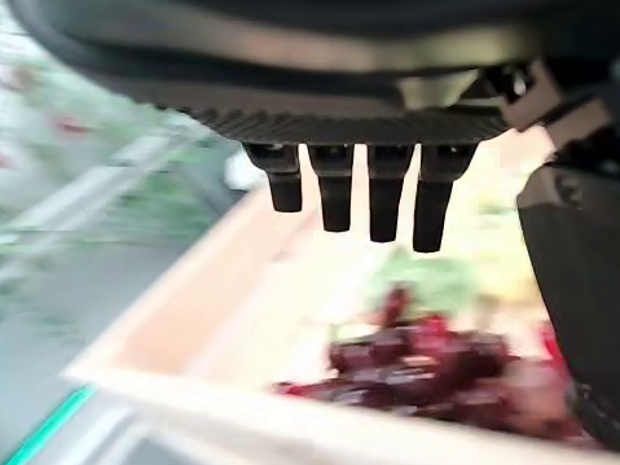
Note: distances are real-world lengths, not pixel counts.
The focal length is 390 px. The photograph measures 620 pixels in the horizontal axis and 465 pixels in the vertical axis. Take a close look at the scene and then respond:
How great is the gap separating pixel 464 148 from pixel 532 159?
0.261m

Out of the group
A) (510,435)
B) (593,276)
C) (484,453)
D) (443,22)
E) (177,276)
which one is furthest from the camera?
(177,276)

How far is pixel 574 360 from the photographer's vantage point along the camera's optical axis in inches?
3.30

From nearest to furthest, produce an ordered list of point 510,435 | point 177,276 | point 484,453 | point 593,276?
point 593,276 → point 484,453 → point 510,435 → point 177,276

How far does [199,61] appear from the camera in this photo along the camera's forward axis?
2.16 inches

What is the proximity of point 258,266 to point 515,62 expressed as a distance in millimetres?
308

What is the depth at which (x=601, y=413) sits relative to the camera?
8.3 cm

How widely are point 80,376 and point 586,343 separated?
285 millimetres

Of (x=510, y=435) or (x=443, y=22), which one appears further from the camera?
(x=510, y=435)

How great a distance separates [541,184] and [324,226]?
9.1 centimetres

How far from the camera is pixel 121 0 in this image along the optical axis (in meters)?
0.051

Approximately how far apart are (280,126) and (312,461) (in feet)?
0.414

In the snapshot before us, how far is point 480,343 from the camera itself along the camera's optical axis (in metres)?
0.152

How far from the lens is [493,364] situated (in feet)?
0.490

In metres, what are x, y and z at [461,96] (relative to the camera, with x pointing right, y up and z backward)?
(0.023, 0.020, -0.058)

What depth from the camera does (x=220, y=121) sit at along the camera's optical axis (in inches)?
2.76

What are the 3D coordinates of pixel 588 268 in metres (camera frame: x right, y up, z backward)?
(0.053, -0.007, -0.069)

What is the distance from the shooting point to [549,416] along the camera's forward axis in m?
0.129

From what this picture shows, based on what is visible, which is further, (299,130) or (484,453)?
(484,453)

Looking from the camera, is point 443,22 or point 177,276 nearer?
point 443,22

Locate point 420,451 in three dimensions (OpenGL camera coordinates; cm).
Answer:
(3.1, -6.2, -10.4)

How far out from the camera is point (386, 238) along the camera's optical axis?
0.472 feet

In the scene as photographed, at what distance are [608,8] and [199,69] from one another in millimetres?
49
